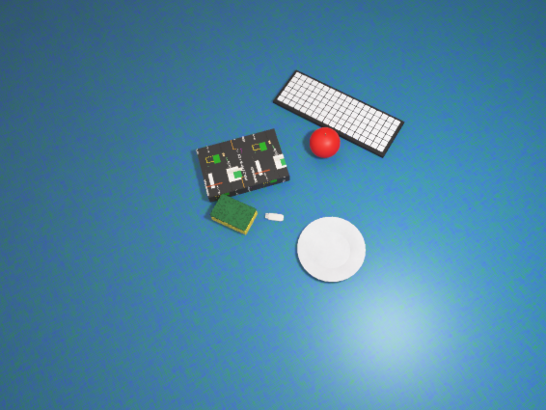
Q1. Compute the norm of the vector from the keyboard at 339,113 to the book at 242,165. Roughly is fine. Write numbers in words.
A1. Thirty-two centimetres.

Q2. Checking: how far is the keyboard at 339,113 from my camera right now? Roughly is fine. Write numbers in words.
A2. One hundred forty-three centimetres.

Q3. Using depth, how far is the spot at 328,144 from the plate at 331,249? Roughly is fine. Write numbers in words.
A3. Twenty-eight centimetres.

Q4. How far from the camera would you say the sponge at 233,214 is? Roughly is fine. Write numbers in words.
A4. One hundred thirty-one centimetres.

